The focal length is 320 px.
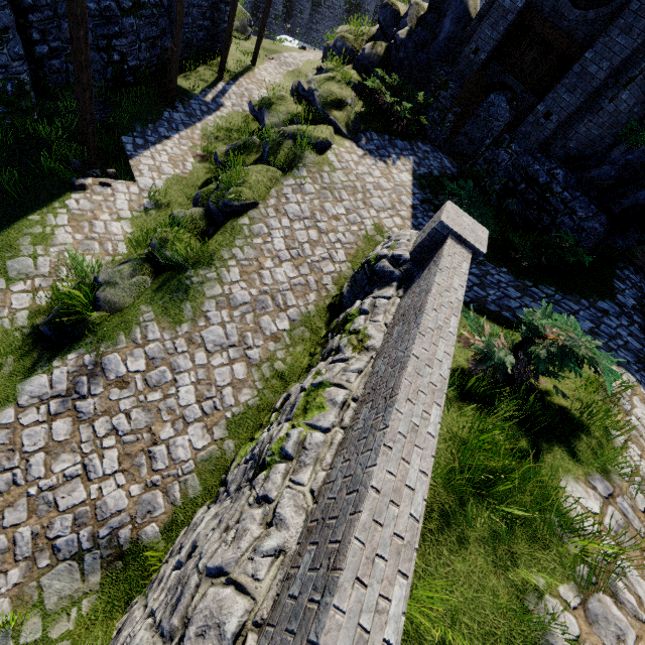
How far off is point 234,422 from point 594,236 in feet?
37.5

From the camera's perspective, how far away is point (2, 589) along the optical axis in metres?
4.15

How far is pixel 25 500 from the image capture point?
4.55 meters

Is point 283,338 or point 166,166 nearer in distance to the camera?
point 283,338

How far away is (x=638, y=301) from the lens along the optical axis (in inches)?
344

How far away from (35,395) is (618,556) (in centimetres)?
768

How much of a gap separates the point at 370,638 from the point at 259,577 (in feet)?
3.96

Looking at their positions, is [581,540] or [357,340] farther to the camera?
[357,340]

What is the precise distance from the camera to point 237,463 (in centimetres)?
500

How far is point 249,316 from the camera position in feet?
22.1

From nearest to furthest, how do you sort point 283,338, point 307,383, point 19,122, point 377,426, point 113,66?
1. point 377,426
2. point 307,383
3. point 283,338
4. point 19,122
5. point 113,66

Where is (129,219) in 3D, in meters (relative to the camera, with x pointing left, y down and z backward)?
(4.81, -2.57, -8.03)

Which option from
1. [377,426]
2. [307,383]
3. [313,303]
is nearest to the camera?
[377,426]

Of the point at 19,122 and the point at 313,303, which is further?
the point at 19,122

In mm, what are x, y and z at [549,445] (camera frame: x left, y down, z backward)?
(-2798, 1520, -3971)

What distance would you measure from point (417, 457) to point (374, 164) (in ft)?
33.4

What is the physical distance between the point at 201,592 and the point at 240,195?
7369 millimetres

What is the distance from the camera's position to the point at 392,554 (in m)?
2.25

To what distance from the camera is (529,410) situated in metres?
4.22

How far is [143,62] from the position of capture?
11.6 metres

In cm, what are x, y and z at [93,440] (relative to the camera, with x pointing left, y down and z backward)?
(360, 186, -507)

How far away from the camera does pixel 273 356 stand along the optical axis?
655cm

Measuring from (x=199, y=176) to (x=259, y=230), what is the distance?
404cm
